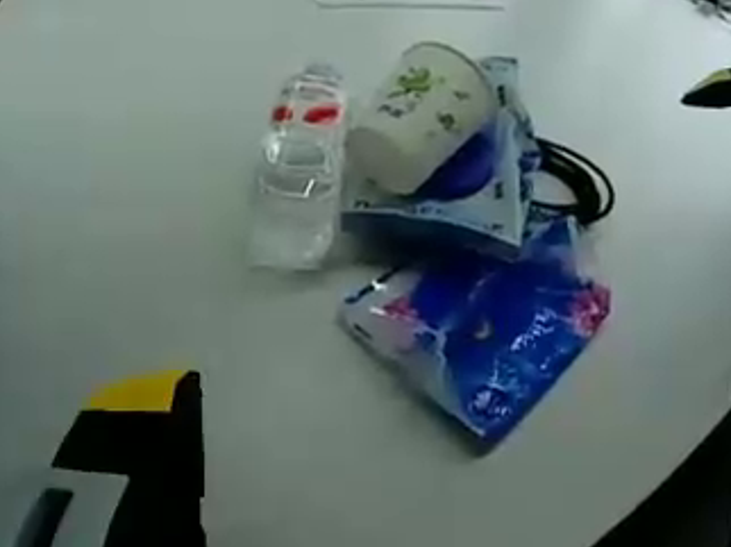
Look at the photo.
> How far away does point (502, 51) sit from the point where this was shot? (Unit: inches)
Looks like 20.0 inches.
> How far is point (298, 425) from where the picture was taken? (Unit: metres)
About 0.219 metres.
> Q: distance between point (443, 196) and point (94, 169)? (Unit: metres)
Close to 0.246 metres.
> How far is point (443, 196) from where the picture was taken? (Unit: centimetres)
That's 29.1 centimetres.
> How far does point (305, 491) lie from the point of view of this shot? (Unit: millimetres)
Around 200 millimetres.
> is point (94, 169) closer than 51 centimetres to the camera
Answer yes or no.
Yes.
